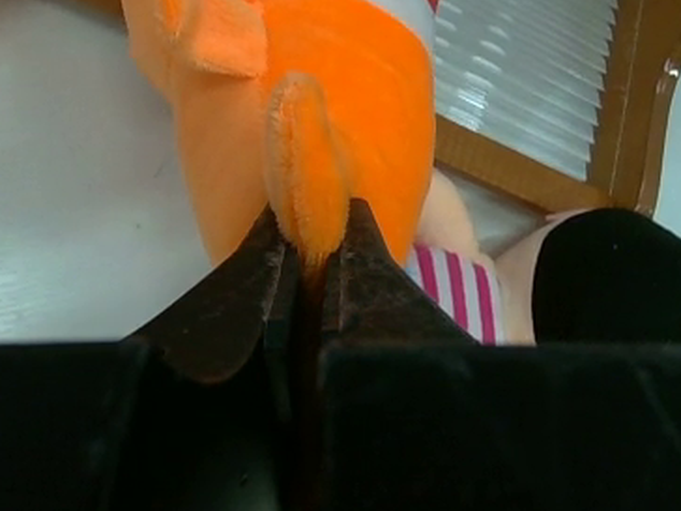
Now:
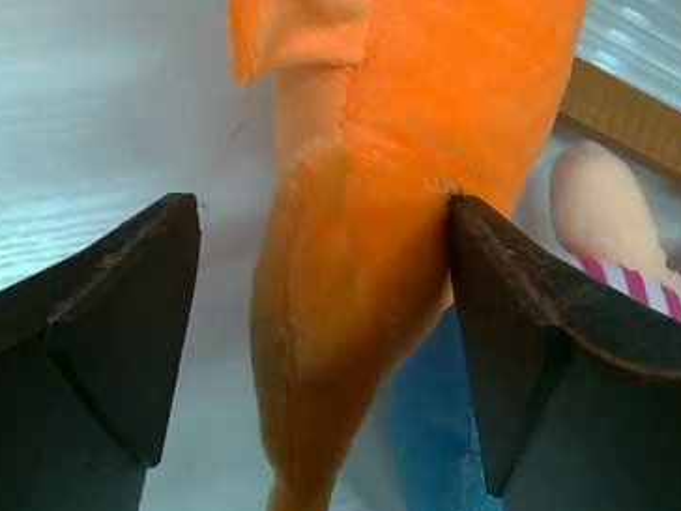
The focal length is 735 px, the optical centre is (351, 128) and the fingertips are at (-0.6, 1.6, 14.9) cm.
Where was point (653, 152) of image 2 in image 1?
[473, 170]
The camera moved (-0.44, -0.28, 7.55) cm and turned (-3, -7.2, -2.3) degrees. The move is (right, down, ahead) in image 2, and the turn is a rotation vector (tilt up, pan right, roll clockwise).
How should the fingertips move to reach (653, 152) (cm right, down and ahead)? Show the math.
Same point in image 1: (473, 170)
Lens distortion: small
Corrected for the turn = (473, 170) rotated by (3, 7.2, 2.3) degrees = (569, 139)
Disparity in x = 569 − 653 = -84 px
Pixels from centre = 569 − 351 = 218 px
Depth = (focal length × move right − pixels from centre × move ahead) ÷ disparity = (735 × (-0.44) − 218 × 7.55) ÷ (-84) = (-323.4 − 1645.9) ÷ (-84) = -1969.3 ÷ (-84) = 23.4 cm
Right of the camera = (x − centre x) × depth ÷ focal length = (653 − 351) × 23.4 ÷ 735 = 9.6 cm
Down from the camera = (y − centre y) × depth ÷ focal length = (152 − 128) × 23.4 ÷ 735 = 0.8 cm
Offset = (right, down, depth) − fingertips = (9.6, 0.8, 23.4) − (-0.6, 1.6, 14.9) = (10.2, -0.8, 8.5) cm
Between the fingers? no
